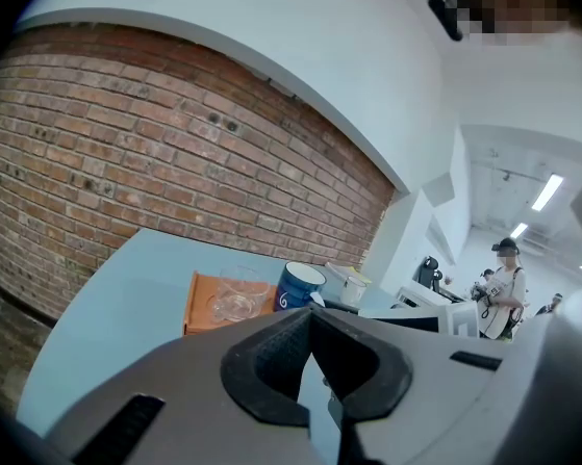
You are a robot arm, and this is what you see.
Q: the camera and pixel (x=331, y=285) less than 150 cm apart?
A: Yes.
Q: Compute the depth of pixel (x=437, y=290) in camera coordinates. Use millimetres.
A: Close to 1946 mm.
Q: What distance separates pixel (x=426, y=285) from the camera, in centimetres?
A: 181.6 cm or so.
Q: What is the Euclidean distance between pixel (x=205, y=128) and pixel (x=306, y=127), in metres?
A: Best guess: 0.393 m.
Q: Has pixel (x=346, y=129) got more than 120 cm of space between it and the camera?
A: No.
